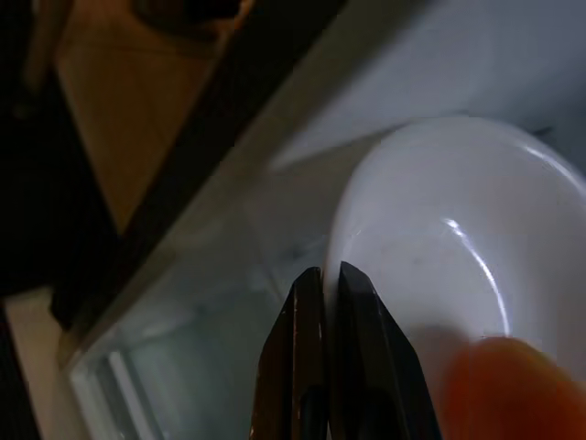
3D dist the white bowl at (459,229) to pixel (400,276) = 4 cm
3D dist pixel (288,323) to pixel (523,190) = 13 cm
3D dist pixel (282,335) to pixel (398,280) = 8 cm
3D dist pixel (565,262) to pixel (414,221) = 8 cm
range to pixel (400,276) = 14 cm
the white bowl at (459,229) z distance from camera = 16 cm
depth of pixel (288,323) = 8 cm
closer one (pixel (282,335), pixel (414,221)) = Pixel (282,335)
